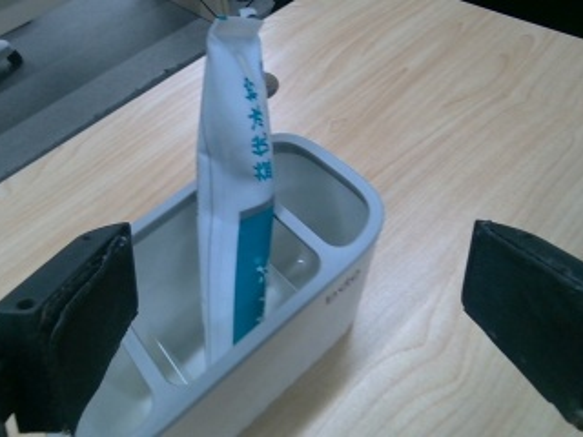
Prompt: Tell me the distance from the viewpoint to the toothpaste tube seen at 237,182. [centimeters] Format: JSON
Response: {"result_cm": 15.3}

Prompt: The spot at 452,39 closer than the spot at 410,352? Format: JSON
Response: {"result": false}

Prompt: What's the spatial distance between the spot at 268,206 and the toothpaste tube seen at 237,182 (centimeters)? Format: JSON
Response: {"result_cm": 1.6}

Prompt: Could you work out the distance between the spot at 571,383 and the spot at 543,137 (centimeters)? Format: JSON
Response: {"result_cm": 31.5}

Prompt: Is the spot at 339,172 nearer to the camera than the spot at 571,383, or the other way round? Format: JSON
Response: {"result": "spot at 571,383"}

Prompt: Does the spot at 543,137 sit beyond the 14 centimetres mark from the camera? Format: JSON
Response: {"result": true}

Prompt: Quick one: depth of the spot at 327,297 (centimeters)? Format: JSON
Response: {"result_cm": 15.6}

